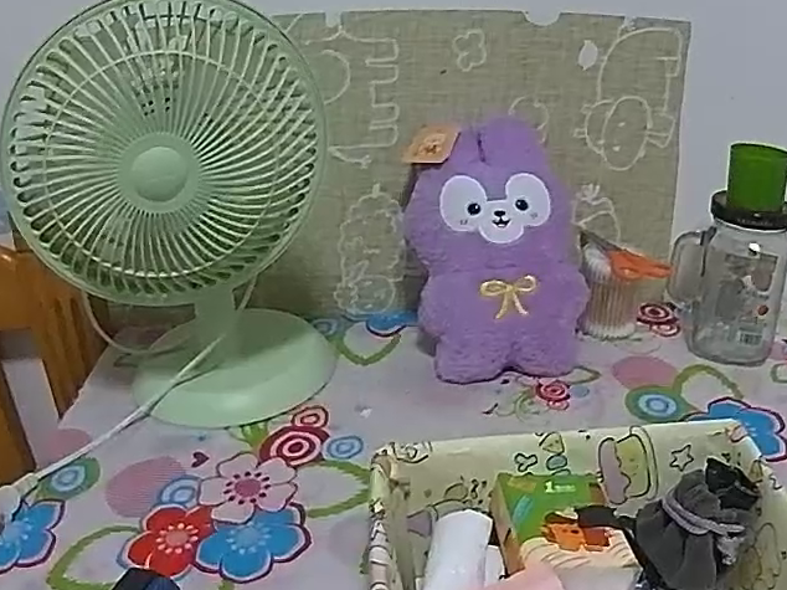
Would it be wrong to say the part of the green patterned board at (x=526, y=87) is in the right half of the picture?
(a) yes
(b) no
b
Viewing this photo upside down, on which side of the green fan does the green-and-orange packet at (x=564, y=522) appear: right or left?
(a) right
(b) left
b
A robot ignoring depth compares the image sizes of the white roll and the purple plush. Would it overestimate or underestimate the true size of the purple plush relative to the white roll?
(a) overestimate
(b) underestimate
b
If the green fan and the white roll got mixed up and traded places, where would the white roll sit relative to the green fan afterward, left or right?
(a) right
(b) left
b
